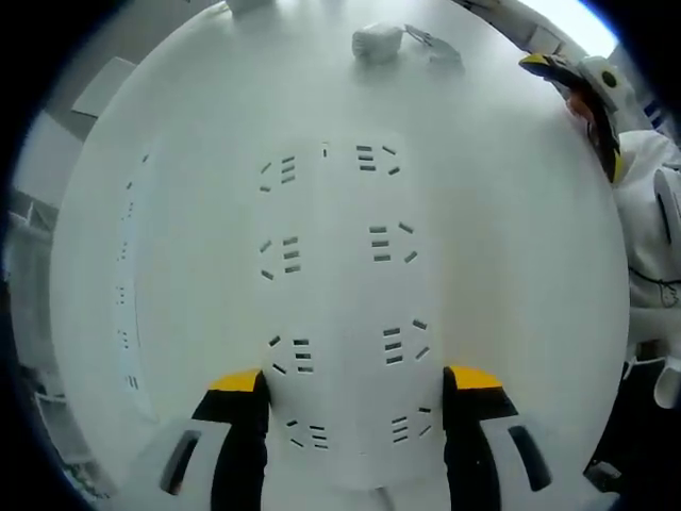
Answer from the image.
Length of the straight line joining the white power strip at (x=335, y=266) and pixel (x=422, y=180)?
8.9 cm

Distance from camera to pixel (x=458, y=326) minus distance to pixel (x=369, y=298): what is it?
3.1 cm

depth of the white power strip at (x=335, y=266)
9.1 cm

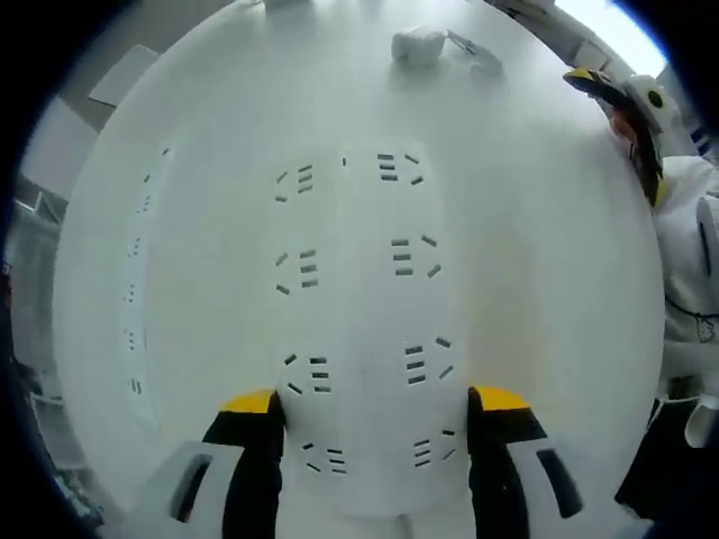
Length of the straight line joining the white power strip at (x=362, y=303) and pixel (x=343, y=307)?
0.8 cm

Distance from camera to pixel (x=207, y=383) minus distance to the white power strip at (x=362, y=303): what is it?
3.1 cm

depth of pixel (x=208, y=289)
13.1 cm

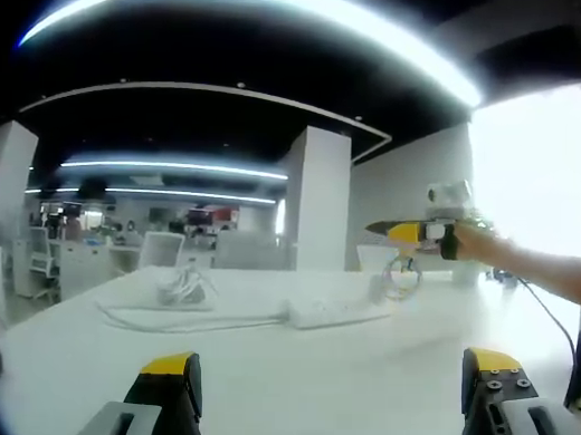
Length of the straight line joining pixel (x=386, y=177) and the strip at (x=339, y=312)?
366.0 cm

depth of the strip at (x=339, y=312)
35.0 cm

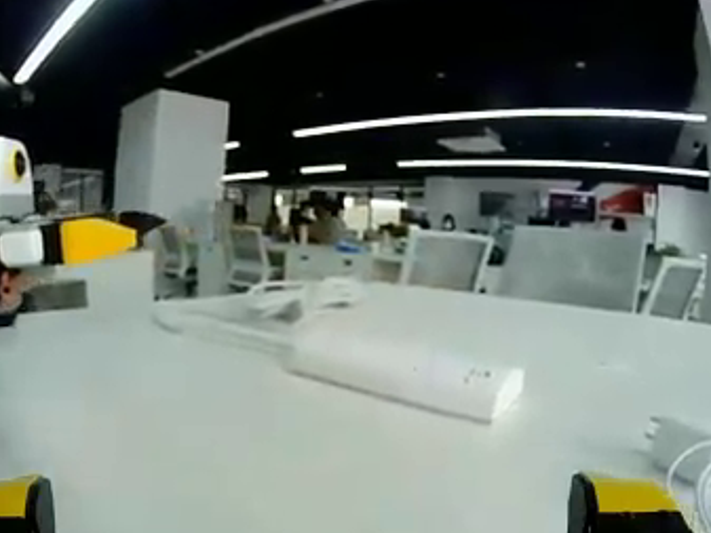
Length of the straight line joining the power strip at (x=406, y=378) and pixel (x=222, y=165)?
527.9 cm

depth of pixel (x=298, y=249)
342.9 cm

